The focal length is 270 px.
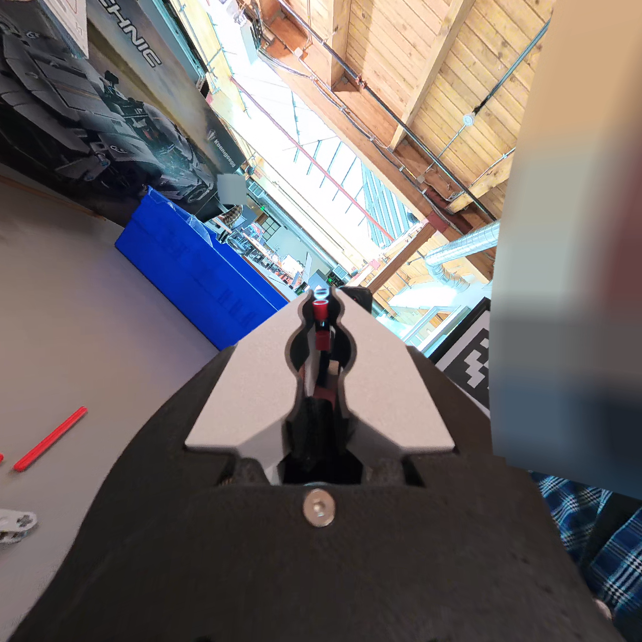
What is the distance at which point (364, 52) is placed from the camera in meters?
3.33

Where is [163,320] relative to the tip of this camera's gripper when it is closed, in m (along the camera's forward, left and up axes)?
(0.185, 0.197, -0.015)

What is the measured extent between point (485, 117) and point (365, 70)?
1.75m

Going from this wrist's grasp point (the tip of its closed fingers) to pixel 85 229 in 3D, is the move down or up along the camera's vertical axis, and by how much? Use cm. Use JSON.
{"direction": "up", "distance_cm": 11.0}

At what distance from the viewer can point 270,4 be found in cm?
366.9

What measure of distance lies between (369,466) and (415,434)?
0.057ft

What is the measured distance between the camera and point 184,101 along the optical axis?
42.4cm

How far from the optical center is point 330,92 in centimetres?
391.1

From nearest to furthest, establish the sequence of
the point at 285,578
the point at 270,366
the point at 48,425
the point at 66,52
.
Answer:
the point at 285,578
the point at 270,366
the point at 48,425
the point at 66,52

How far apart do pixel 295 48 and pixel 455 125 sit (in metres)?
2.62

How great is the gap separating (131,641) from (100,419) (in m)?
0.18

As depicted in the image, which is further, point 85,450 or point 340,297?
point 85,450

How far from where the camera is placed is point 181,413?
0.233ft

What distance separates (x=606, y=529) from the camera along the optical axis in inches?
8.11

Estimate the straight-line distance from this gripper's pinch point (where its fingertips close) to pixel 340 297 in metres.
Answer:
0.03

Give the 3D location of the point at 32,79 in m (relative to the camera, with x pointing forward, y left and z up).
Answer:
(0.311, 0.333, 0.279)

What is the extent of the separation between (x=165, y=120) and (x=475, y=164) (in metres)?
4.05

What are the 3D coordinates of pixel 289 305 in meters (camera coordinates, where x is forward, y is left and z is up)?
(0.117, 0.014, 0.007)

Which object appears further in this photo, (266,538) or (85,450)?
(85,450)

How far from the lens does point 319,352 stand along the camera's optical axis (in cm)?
21.7

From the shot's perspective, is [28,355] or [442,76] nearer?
[28,355]

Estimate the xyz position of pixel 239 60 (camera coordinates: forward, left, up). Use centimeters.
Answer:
(443.6, 134.7, 429.8)

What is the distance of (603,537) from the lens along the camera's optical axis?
20.5 cm

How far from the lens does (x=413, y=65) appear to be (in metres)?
2.99

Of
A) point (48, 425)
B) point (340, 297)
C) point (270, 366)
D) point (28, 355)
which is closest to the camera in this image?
point (270, 366)

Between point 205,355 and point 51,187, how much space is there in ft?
1.12

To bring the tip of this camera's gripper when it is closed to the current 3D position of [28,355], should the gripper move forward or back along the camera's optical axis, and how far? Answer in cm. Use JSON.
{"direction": "forward", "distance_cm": 2.0}
